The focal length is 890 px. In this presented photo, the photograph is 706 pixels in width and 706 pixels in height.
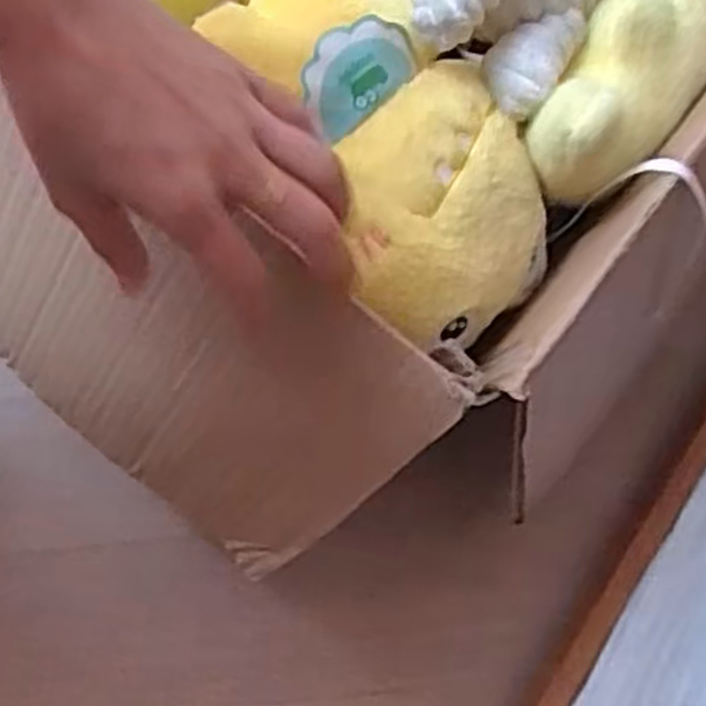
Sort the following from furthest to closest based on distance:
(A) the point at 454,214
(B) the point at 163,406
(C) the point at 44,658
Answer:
(C) the point at 44,658 > (B) the point at 163,406 > (A) the point at 454,214

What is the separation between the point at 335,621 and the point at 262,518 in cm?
13.9

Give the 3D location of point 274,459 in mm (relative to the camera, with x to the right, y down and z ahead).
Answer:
(-42, 53, 459)

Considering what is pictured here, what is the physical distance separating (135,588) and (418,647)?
0.183 meters

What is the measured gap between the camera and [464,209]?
414 millimetres

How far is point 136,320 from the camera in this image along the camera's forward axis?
1.463 feet

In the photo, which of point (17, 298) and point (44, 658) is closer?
point (17, 298)

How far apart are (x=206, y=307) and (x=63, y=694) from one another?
0.295m

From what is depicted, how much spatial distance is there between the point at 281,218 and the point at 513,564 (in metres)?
0.363

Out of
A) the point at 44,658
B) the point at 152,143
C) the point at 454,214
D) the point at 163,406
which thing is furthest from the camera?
the point at 44,658

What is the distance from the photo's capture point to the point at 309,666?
1.941 feet

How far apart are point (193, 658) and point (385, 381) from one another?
281 mm

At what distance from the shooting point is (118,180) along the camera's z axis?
302 millimetres

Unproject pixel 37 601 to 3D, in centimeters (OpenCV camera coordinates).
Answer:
(-20.4, 15.9, 56.7)

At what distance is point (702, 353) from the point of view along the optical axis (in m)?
0.685

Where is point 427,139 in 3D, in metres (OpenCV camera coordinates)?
(0.032, -0.100, 0.416)

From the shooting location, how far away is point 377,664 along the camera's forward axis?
1.966 ft

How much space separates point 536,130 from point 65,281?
0.817 ft

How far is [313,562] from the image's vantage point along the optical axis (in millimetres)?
601

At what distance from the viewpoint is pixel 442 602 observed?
1.997 ft

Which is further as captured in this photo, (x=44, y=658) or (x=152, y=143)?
(x=44, y=658)

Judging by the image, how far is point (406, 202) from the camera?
16.01 inches

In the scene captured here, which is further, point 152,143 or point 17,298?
point 17,298
